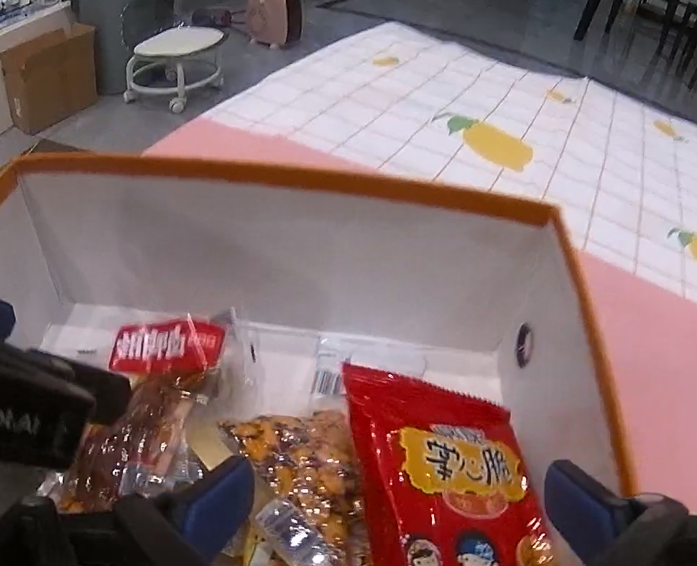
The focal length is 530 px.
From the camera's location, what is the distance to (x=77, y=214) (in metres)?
0.272

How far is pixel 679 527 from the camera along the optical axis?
71mm

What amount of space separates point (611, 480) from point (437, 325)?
16.0 centimetres

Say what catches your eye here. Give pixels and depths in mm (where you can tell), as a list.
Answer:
- red chip bag [457,487]: 183 mm
- white stool [173,63]

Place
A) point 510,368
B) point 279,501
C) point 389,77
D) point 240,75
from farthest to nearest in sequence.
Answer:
1. point 240,75
2. point 389,77
3. point 510,368
4. point 279,501

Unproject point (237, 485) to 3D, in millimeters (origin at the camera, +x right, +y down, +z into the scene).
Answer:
(-26, 45, 113)

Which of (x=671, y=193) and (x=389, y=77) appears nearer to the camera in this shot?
(x=671, y=193)

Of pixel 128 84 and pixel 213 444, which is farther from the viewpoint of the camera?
pixel 128 84

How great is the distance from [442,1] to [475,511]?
311.4cm

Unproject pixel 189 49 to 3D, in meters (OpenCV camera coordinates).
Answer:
(-0.437, -0.636, 1.321)

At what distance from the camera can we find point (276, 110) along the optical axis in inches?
21.47

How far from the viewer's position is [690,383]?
0.316 m

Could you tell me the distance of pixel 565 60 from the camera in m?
2.228

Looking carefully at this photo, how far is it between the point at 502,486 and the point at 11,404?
171 millimetres

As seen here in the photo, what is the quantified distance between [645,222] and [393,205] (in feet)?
1.107

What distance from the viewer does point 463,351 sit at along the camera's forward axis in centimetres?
31.5

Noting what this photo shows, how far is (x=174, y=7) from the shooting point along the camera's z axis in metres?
1.769

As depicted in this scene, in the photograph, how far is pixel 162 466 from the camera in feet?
0.690
